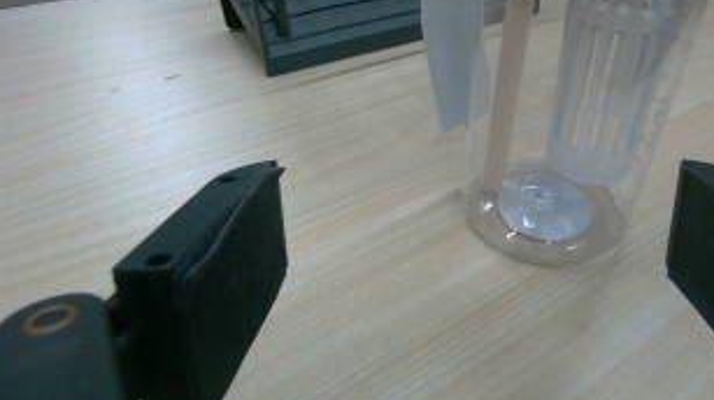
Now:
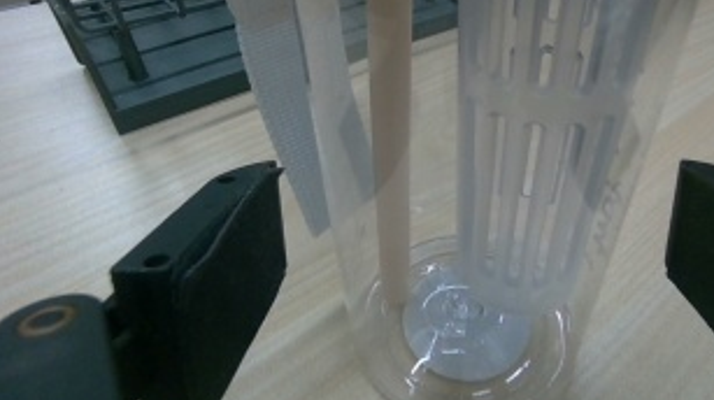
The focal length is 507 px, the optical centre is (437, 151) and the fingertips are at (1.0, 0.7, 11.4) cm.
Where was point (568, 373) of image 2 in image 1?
[620, 241]
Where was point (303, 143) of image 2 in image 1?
[455, 59]
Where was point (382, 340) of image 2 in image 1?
[483, 214]
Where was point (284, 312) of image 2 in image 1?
[411, 193]
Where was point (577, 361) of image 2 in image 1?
[627, 237]
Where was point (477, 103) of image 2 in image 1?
[583, 24]
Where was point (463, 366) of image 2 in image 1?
[544, 232]
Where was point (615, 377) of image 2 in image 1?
[653, 249]
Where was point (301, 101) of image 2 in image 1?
[459, 28]
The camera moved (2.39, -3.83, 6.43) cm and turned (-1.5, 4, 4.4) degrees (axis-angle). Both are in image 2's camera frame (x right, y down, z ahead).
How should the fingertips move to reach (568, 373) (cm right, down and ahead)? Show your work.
In image 1: (620, 241)
Lens distortion: small
Without the rotation = (620, 241) rotated by (1.5, -4, -4.4) degrees = (586, 213)
Shift in y = 213 − 373 = -160 px
Pixels from centre = 213 − 151 = 62 px
Depth = (focal length × move down − pixels from centre × move ahead) ÷ shift = (507 × (-3.83) − 62 × 6.43) ÷ (-160) = (-1941.81 − 398.66) ÷ (-160) = -2340.47 ÷ (-160) = 14.6 cm
Right of the camera = (x − centre x) × depth ÷ focal length = (568 − 437) × 14.6 ÷ 507 = 3.8 cm
Down from the camera = (y − centre y) × depth ÷ focal length = (373 − 151) × 14.6 ÷ 507 = 6.4 cm
Offset = (right, down, depth) − fingertips = (3.8, 6.4, 14.6) − (1.0, 0.7, 11.4) = (2.8, 5.7, 3.2) cm
Between the fingers? no
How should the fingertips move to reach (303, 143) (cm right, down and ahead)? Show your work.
In image 1: (455, 59)
Lens distortion: small
Without the rotation = (455, 59) rotated by (1.5, -4, -4.4) degrees = (412, 45)
Shift in x = 412 − 303 = 109 px
Pixels from centre = 412 − 437 = -25 px
Depth = (focal length × move right − pixels from centre × move ahead) ÷ shift = (507 × 2.39 − (-25) × 6.43) ÷ 109 = (1211.73 − (-160.75)) ÷ 109 = 1372.48 ÷ 109 = 12.6 cm
Right of the camera = (x − centre x) × depth ÷ focal length = (303 − 437) × 12.6 ÷ 507 = -3.3 cm
Down from the camera = (y − centre y) × depth ÷ focal length = (143 − 151) × 12.6 ÷ 507 = -0.2 cm
Offset = (right, down, depth) − fingertips = (-3.3, -0.2, 12.6) − (1.0, 0.7, 11.4) = (-4.3, -0.9, 1.2) cm
Between the fingers? maybe
